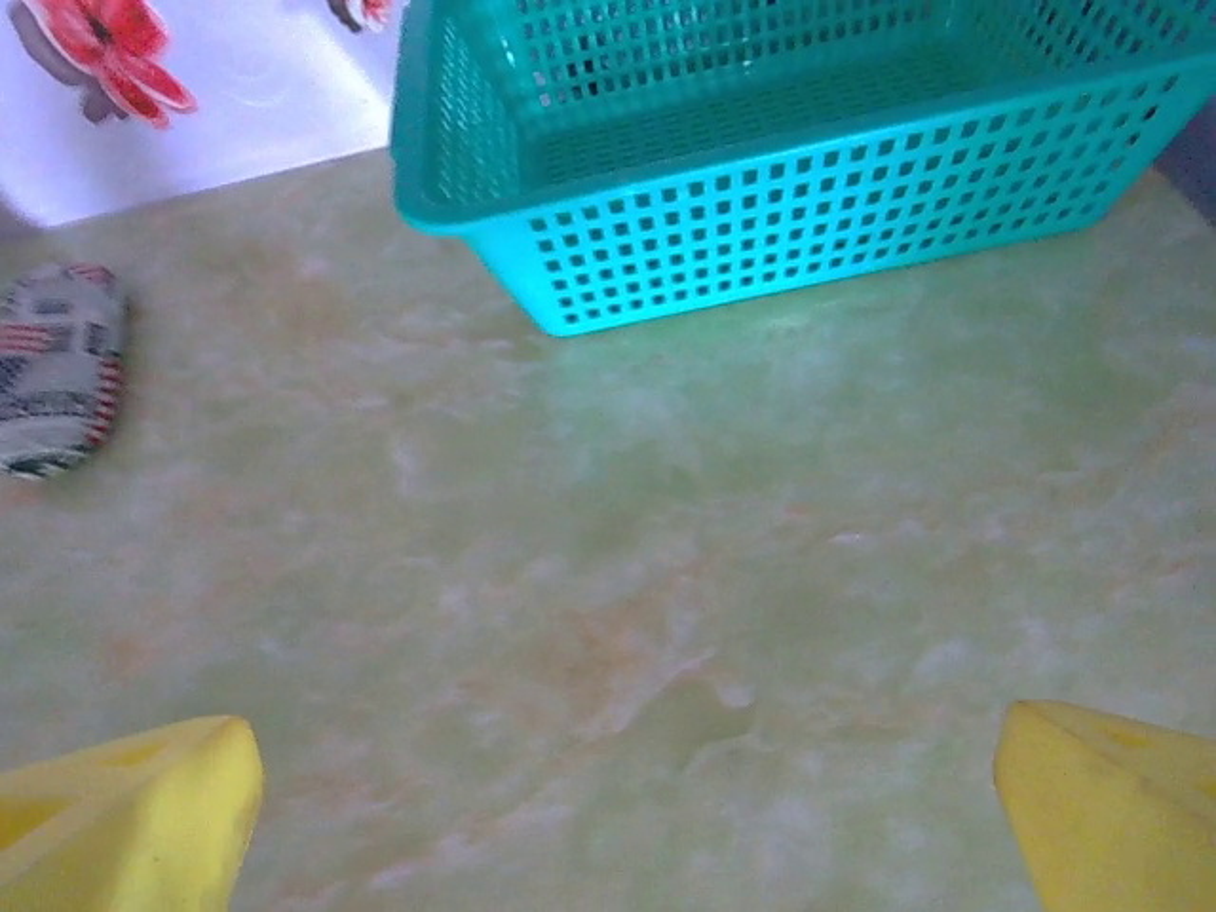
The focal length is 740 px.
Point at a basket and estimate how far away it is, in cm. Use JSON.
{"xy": [798, 171], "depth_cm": 28.8}
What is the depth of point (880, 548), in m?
0.28
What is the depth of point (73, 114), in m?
0.48
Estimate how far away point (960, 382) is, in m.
0.32
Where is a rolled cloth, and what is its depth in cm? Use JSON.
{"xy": [57, 371], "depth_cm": 38.9}
